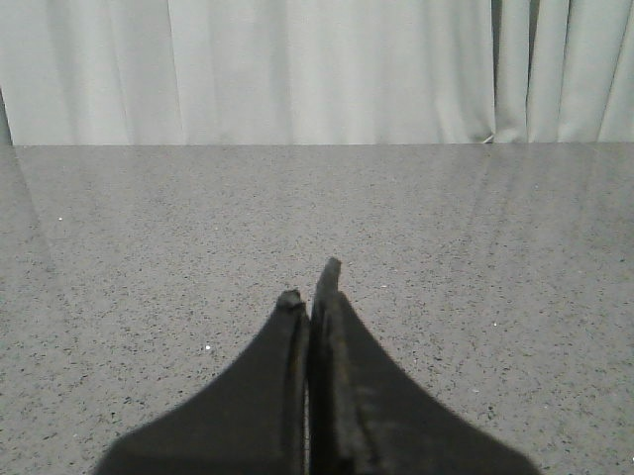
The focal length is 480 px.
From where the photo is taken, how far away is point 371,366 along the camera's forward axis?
3.31 inches

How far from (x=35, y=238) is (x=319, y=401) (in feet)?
1.75

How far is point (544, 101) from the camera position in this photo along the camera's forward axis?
2.634ft

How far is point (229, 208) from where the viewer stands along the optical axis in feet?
1.97

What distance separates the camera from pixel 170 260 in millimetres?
485

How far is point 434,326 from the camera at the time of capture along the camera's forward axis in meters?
0.39

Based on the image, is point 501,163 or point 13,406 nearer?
point 13,406

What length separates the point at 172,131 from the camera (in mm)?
823

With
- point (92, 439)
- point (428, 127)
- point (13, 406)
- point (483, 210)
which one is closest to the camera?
point (92, 439)

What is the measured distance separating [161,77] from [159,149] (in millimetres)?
116

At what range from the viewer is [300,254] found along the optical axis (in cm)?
49.4

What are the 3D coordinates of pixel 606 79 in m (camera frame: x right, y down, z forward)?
(0.464, -0.219, 0.787)

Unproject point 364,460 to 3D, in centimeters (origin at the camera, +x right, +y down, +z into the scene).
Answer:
(0.6, 3.0, 6.0)

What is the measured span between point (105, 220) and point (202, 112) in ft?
0.98

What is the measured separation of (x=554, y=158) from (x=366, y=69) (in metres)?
0.32

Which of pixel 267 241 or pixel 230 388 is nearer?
pixel 230 388

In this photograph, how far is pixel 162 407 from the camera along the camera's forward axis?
12.50 inches

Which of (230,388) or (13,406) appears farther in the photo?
(13,406)

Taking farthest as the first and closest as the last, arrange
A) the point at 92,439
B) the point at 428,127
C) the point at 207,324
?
1. the point at 428,127
2. the point at 207,324
3. the point at 92,439

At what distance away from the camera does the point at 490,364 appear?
0.35 metres

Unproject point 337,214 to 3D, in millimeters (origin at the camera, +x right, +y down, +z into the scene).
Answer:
(23, -1, 582)

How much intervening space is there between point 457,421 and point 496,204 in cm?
57.2

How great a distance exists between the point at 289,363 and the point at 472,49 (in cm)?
77.3
